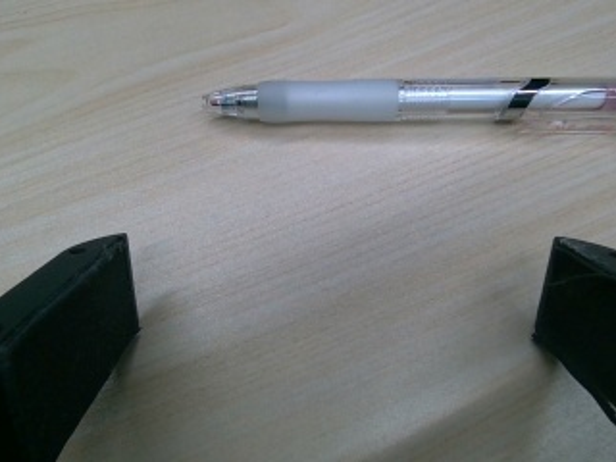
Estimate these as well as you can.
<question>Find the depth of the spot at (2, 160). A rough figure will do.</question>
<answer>12 cm</answer>
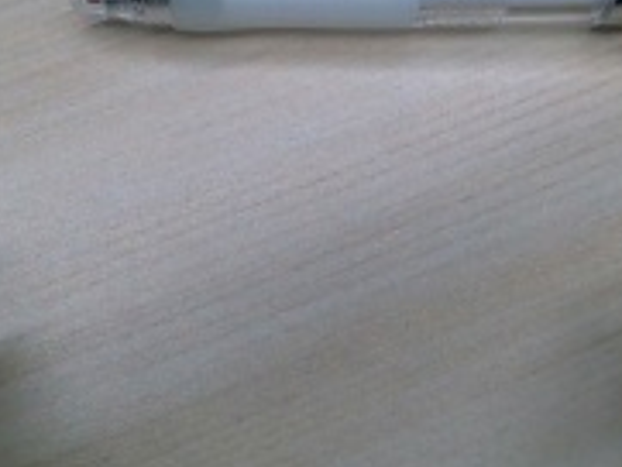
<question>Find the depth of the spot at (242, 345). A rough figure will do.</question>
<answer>10 cm</answer>
